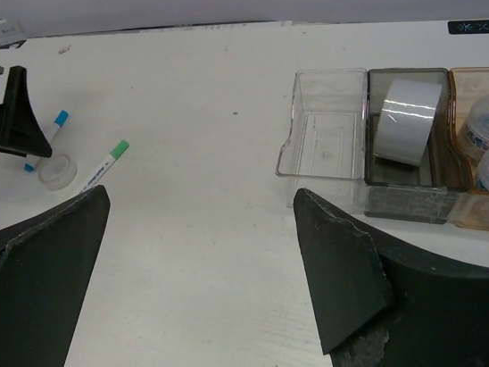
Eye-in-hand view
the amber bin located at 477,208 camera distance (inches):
11.6
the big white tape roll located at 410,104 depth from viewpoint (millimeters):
325
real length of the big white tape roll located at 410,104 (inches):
3.1
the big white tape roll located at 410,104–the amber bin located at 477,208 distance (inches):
4.2
